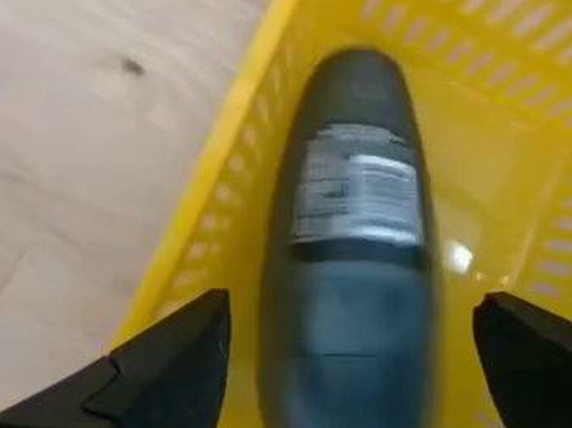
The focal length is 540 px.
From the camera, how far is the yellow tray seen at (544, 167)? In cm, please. 16.8 cm.
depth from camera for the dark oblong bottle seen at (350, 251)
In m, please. 0.124 m.
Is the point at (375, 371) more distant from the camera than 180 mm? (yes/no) No.
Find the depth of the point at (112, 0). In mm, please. 164 mm.
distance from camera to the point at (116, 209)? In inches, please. 6.5 in.
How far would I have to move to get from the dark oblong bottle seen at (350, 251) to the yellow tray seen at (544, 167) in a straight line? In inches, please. 3.3 in.
